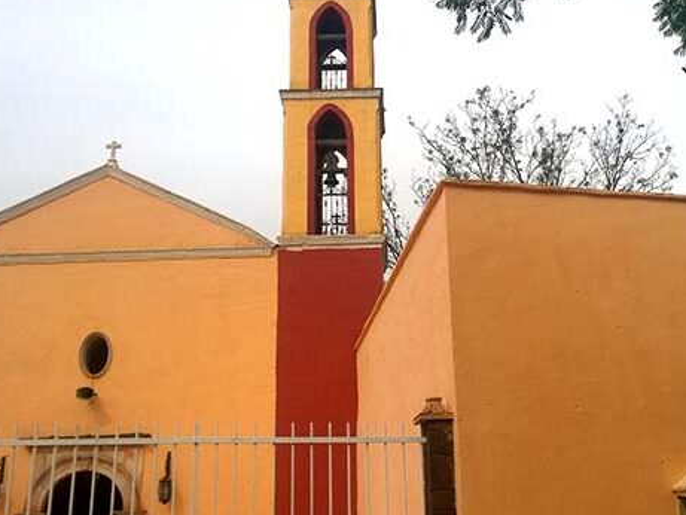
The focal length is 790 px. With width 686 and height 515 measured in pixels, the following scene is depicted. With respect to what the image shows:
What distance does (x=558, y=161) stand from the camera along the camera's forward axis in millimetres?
16016

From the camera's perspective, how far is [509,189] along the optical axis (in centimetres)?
510

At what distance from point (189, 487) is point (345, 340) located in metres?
2.63

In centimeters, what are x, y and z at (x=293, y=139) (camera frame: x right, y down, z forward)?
(-71, -174, 1168)

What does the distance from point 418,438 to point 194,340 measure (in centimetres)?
638

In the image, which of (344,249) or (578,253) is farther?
(344,249)

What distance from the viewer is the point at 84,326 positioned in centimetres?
1077

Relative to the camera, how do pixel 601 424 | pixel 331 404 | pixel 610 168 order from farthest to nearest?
pixel 610 168 → pixel 331 404 → pixel 601 424

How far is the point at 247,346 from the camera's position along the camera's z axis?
10586mm

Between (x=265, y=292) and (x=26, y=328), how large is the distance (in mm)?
3164

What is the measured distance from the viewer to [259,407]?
405 inches

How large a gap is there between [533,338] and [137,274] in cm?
732

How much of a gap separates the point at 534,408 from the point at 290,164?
7473 millimetres

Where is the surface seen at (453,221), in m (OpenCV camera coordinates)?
(0.70, -0.23, 4.97)

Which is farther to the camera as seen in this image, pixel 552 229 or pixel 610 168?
pixel 610 168

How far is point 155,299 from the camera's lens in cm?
1085

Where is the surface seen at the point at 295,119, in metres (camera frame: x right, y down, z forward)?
(-0.69, -2.04, 11.76)

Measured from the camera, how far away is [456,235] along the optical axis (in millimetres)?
4956

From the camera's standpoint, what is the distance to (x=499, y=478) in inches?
178

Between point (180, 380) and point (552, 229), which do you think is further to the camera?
point (180, 380)

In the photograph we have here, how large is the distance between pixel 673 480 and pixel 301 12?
9.72 metres

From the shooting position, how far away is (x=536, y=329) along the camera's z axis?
4.85 metres

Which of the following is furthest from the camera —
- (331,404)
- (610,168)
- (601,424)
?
(610,168)
